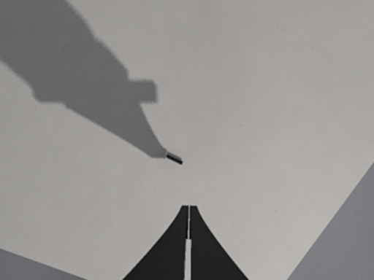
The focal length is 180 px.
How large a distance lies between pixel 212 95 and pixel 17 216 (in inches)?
9.03

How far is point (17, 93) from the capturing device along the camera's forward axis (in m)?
0.156

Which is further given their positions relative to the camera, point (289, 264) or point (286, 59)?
point (289, 264)

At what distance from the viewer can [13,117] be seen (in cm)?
16.1

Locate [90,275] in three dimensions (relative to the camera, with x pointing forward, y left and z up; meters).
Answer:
(0.201, 0.107, -0.150)

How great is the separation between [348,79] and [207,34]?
0.120 metres

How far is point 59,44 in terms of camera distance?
5.75 inches

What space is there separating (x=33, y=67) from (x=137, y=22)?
3.71 inches

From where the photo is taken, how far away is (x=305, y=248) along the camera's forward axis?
0.610 feet

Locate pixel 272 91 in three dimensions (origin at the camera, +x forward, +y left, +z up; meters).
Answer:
(0.151, -0.071, 0.040)

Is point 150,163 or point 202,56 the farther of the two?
point 150,163

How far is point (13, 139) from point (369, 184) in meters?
1.262

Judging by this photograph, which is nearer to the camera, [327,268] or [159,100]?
[159,100]

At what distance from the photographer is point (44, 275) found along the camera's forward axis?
104.5 cm

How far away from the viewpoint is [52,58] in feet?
0.488

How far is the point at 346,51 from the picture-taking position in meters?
0.142

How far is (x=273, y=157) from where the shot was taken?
164 millimetres
